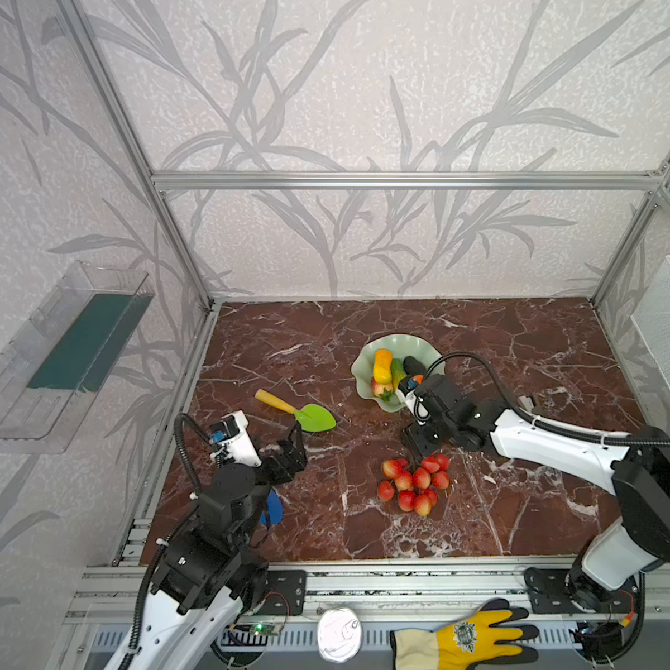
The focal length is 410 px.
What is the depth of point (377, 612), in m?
0.749
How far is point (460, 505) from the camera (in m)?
0.859
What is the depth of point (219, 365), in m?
1.093
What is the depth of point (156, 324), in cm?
103.2
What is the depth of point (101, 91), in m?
0.793
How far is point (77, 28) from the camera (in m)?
0.724
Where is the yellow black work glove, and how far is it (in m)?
(486, 639), 0.693 m
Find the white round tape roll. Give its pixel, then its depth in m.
(339, 629), 0.672 m
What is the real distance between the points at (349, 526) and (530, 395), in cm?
52.8
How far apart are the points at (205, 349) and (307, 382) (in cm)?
32.0
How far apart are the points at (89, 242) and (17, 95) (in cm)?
25.0
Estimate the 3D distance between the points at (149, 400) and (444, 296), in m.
0.849
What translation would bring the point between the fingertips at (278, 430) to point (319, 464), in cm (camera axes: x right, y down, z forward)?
5.0, 11.4, 16.1
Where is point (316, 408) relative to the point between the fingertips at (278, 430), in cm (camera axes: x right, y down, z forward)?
3.0, 0.5, 24.5
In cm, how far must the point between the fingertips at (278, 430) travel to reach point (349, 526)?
25.9
